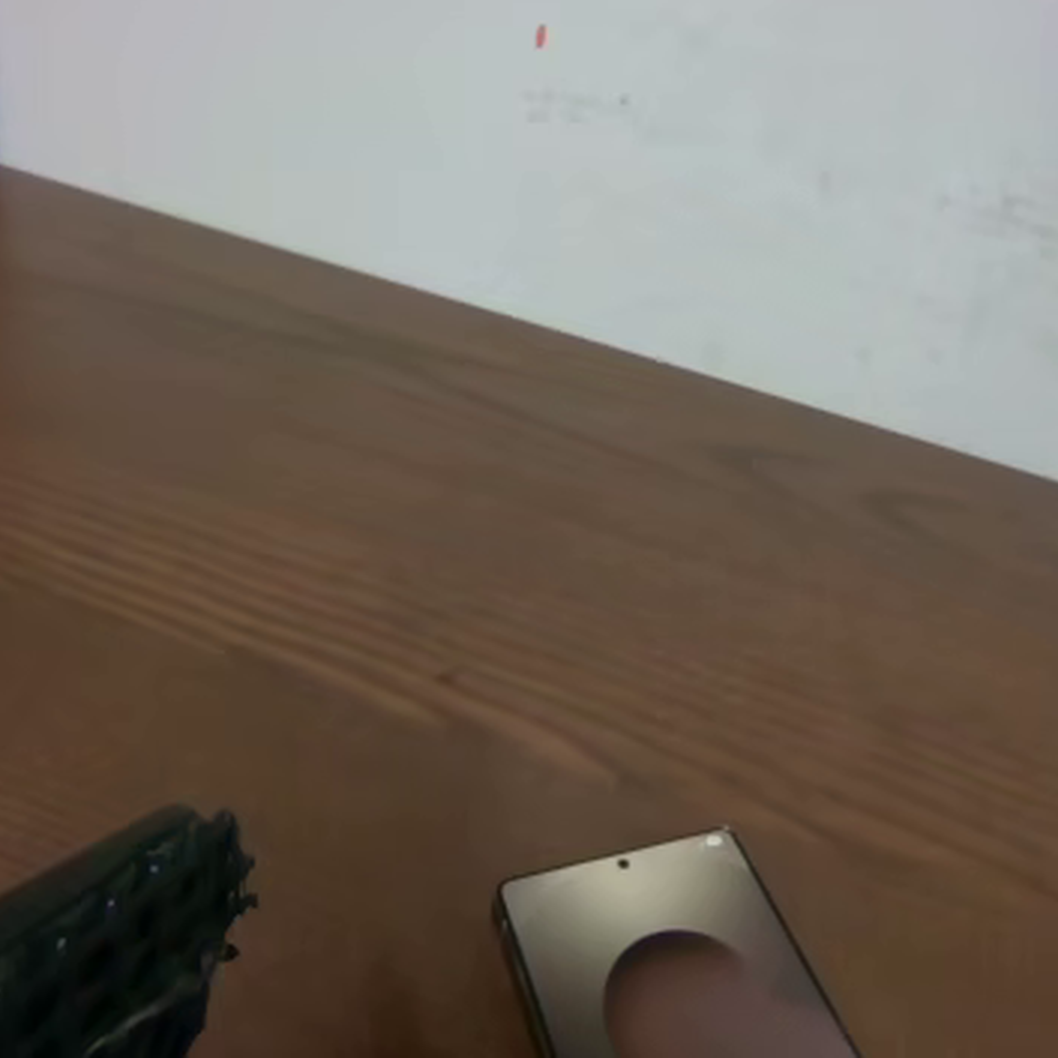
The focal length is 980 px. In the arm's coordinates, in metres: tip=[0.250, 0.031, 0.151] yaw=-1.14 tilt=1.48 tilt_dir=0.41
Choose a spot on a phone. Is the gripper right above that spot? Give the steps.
Phone: at (660, 969)
Where the gripper would land: below the picture
Gap right in the picture ≈ 0.039 m
Gap up in the picture ≈ 0.097 m
Picture right, in the arm's axes = (cos(yaw), sin(yaw)) = (cos(-1.14), sin(-1.14)) = (0.418, -0.909)
Picture up, in the arm's axes = (-sin(yaw), cos(yaw)) = (0.909, 0.418)
Move = gap right × picture right + gap up × picture up = 0.039 × (0.418, -0.909) + 0.097 × (0.909, 0.418) = (0.104, 0.005) m
Goal = tip + move = (0.250, 0.031) + (0.104, 0.005) = (0.354, 0.036) m
Distance to move = √(0.104² + 0.005²) = 0.104 m
Lined up (within 0.02 m)? 0.104 ≥ 0.02, so no
